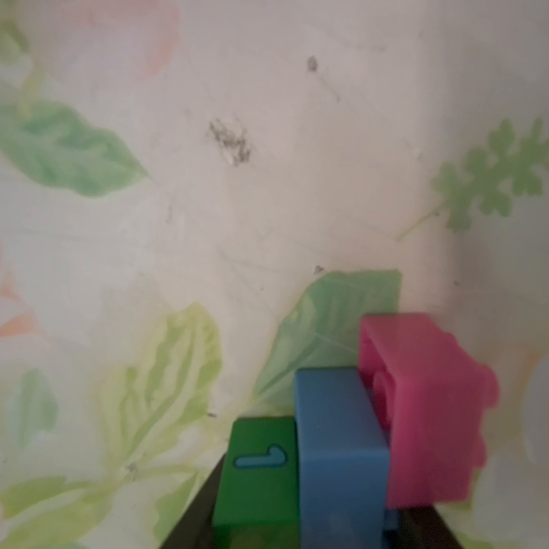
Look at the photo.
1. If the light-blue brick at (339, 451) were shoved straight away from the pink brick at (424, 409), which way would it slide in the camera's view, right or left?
Left.
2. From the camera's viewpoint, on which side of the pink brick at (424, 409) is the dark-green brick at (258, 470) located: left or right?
Left.
